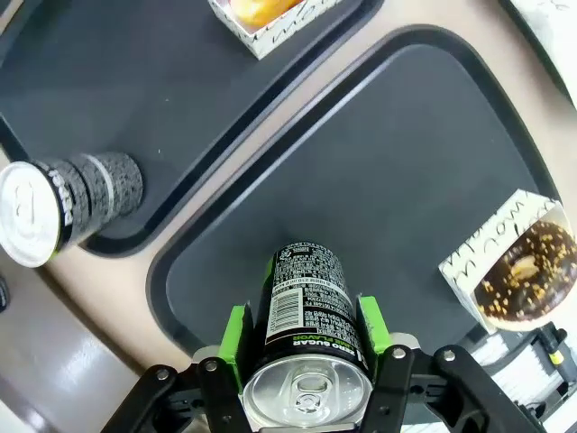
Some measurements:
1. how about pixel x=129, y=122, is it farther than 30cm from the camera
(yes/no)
No.
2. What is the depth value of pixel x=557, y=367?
~46.6cm.
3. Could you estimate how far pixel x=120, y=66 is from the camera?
~20.5cm.
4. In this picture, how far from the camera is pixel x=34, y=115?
~20.8cm.
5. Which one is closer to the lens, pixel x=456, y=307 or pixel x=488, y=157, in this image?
Pixel x=488, y=157.
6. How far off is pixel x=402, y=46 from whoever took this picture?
~20.9cm.
